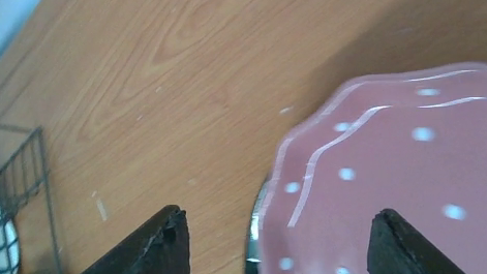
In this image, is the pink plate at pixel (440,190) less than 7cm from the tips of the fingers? No.
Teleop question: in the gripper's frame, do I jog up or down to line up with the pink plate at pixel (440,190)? Down.
